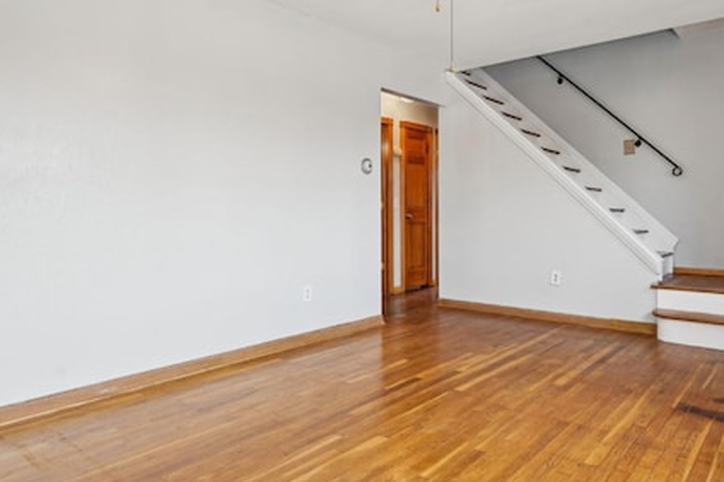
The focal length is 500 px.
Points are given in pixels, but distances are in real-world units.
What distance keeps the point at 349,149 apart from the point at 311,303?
1387mm

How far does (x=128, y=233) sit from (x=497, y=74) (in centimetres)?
490

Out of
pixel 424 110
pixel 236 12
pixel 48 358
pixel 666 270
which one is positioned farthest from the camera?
pixel 424 110

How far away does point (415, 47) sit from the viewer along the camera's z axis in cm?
484

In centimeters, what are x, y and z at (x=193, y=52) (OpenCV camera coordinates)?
(-110, -126, 342)

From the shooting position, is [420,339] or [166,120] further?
[420,339]

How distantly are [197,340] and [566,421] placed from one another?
7.76 feet

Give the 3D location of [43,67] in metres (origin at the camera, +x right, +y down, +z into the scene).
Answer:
(-1.69, -0.94, 2.85)

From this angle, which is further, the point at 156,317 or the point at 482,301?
the point at 482,301

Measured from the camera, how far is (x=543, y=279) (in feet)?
16.0

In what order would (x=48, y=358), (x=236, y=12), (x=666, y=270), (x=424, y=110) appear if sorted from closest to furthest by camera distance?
1. (x=48, y=358)
2. (x=236, y=12)
3. (x=666, y=270)
4. (x=424, y=110)

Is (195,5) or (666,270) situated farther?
(666,270)

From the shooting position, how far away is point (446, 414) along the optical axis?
8.70 feet

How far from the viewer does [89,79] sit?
3.01 metres

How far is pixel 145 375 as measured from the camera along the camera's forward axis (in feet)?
10.8

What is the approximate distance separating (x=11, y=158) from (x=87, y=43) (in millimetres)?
762

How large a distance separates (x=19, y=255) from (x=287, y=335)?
1.83 metres

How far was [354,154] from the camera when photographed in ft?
14.9

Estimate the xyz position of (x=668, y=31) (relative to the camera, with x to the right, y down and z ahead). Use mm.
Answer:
(3216, -2195, 4824)

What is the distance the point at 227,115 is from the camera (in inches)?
142

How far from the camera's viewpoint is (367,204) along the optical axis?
4.72 m

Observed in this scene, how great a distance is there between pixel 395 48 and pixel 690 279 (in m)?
3.59

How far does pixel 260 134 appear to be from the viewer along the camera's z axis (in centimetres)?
381
